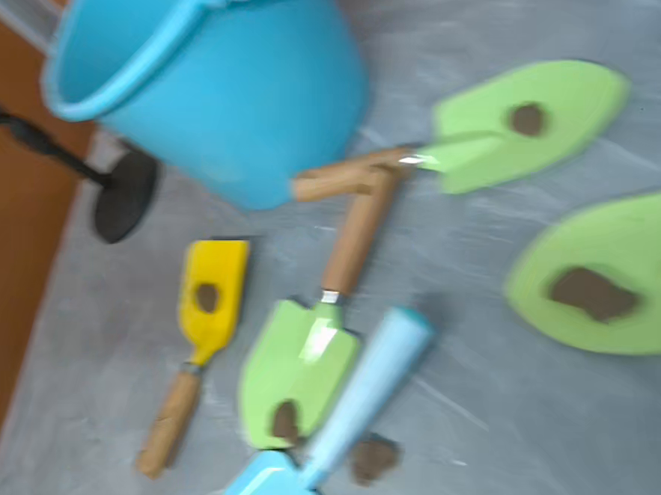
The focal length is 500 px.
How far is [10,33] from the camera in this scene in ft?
2.19

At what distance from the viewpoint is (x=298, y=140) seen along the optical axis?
37.4cm

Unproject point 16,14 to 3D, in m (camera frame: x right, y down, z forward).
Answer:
(-0.445, -0.312, 0.668)

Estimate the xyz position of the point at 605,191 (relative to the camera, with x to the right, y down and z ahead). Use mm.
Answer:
(136, -24, 308)

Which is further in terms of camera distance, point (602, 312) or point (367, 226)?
point (367, 226)

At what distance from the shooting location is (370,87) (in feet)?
1.43

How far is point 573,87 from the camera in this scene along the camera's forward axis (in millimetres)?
339

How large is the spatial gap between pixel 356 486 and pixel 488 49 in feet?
0.93

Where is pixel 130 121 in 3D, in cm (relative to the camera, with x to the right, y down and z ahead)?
(-13.0, -7.7, 31.5)

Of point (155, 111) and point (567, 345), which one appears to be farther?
point (155, 111)

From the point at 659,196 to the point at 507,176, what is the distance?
0.07 metres

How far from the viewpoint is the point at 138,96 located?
0.29 metres

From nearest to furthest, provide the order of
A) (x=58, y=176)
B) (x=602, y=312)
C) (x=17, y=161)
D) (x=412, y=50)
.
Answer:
1. (x=602, y=312)
2. (x=412, y=50)
3. (x=17, y=161)
4. (x=58, y=176)

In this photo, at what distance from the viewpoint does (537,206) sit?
12.66 inches

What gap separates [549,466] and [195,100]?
26.5 centimetres

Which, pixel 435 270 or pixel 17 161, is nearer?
pixel 435 270

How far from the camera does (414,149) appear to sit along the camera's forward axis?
36.6cm

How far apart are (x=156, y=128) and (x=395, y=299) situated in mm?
188

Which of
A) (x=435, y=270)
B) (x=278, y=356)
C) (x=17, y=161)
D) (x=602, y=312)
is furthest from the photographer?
(x=17, y=161)

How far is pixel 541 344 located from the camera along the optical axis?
28.7 centimetres

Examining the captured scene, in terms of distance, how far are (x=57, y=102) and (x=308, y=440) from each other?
27.7cm

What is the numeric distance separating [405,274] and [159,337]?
23.5 centimetres

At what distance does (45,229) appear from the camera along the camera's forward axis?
671mm
